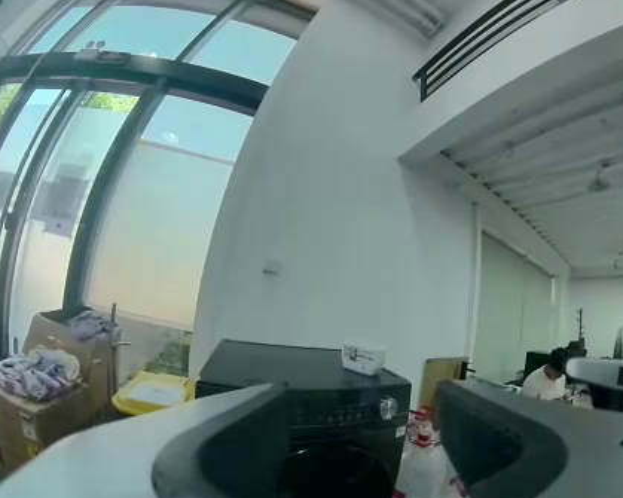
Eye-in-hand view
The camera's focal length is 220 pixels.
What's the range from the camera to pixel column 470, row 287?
Somewhere near 1.81 metres.
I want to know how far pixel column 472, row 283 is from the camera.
Around 1.82 metres.
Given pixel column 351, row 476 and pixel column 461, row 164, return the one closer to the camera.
It's pixel column 351, row 476.
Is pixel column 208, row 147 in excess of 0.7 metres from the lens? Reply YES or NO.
YES.
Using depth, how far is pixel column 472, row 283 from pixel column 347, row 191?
Estimated: 1.53 metres.
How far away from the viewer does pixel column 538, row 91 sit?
It's about 0.74 metres away.
